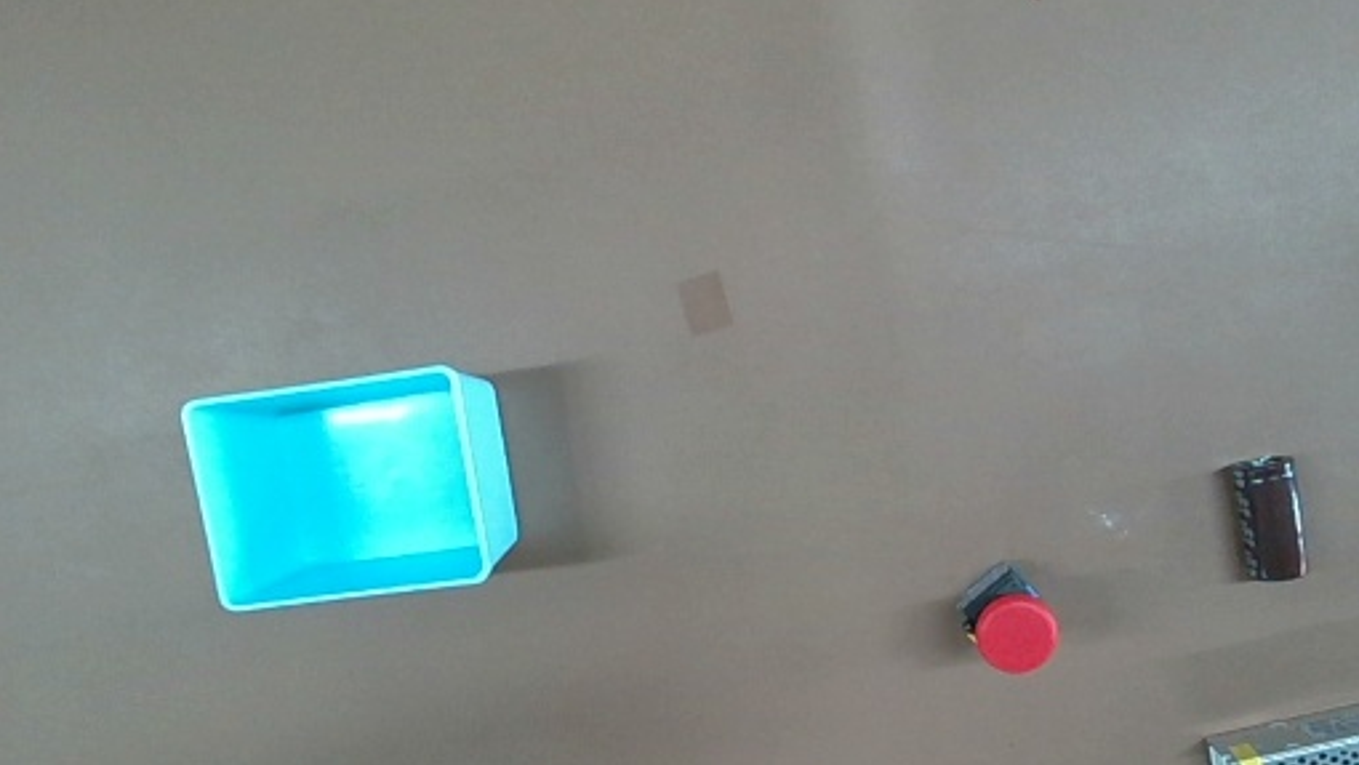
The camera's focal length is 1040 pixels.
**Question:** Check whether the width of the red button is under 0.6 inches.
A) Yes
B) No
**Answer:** B) No

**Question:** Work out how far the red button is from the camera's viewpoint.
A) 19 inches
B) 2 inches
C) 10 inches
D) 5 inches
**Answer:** A) 19 inches

